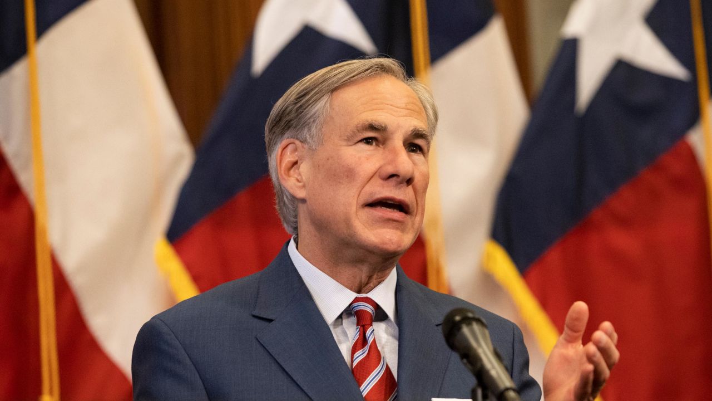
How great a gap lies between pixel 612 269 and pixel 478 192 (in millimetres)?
638

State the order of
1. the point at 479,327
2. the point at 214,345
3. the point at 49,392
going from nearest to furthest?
the point at 479,327 < the point at 214,345 < the point at 49,392

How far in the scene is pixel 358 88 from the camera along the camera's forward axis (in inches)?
149

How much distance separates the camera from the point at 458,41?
632 cm

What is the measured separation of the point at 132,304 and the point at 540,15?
243cm

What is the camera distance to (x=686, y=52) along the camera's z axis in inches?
252

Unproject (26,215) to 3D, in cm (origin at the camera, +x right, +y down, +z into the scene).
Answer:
(-115, 5, 538)

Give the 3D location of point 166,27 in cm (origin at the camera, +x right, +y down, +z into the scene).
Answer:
(-74, -67, 602)

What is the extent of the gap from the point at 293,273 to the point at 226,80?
2590 mm

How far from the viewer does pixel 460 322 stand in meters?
2.45

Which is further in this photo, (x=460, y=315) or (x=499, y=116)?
(x=499, y=116)

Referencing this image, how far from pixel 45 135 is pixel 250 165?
82cm

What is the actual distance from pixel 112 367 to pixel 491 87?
1978mm

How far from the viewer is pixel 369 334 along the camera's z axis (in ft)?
11.2

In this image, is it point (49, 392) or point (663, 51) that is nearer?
point (49, 392)

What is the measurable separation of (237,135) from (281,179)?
73.7 inches

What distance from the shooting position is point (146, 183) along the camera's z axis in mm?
5605

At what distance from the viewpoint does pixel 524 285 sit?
6031 millimetres

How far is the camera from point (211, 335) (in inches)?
129

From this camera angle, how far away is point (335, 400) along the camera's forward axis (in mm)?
3137

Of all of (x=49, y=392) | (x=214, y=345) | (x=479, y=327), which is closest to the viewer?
(x=479, y=327)

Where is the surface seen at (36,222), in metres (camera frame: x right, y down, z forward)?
(-1.11, 0.08, 5.37)

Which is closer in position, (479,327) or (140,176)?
(479,327)
